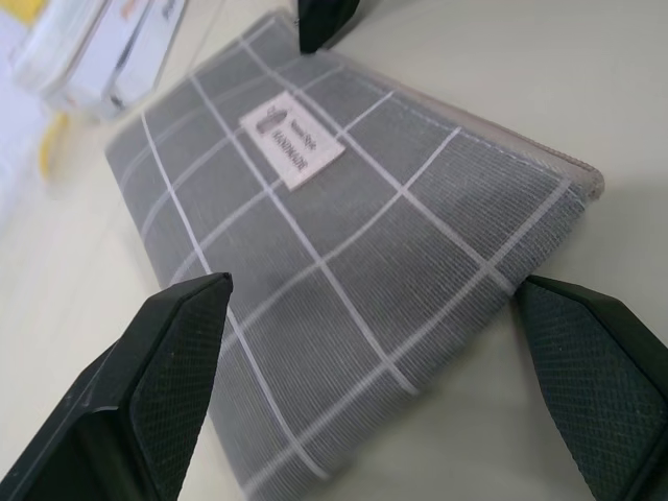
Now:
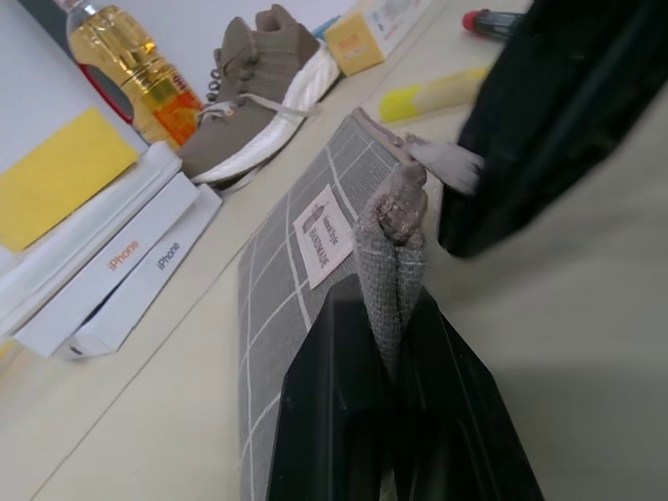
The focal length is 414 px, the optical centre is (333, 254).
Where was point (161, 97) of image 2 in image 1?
out of view
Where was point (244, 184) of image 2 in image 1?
out of view
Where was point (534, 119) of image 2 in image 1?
out of view
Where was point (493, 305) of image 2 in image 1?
out of view
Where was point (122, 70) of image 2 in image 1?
out of view
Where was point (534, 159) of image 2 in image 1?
out of view
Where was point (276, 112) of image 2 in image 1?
out of view
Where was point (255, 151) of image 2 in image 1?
out of view
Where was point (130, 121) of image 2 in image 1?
out of view
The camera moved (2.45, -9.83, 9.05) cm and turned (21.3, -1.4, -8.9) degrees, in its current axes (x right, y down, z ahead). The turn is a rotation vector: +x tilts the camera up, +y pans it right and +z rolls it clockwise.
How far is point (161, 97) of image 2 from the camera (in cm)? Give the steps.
In image 1: out of view, so can't triangulate
Depth ≈ 52.4 cm
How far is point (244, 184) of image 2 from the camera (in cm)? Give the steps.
In image 1: out of view, so can't triangulate
Depth ≈ 40.9 cm
